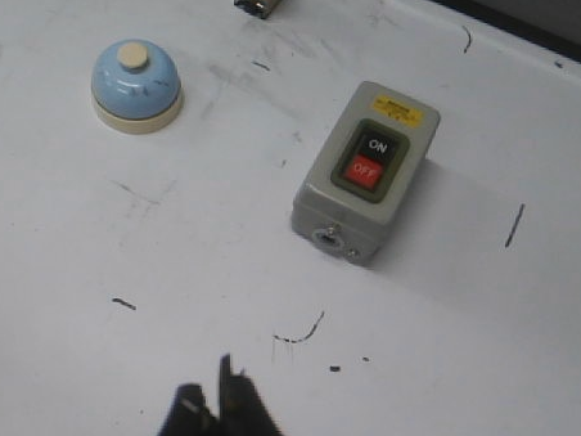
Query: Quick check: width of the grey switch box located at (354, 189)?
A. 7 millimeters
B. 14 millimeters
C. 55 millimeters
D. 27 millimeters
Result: C. 55 millimeters
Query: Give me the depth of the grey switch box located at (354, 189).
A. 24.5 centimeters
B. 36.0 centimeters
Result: B. 36.0 centimeters
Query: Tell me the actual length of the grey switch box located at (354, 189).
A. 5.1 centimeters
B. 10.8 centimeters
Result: B. 10.8 centimeters
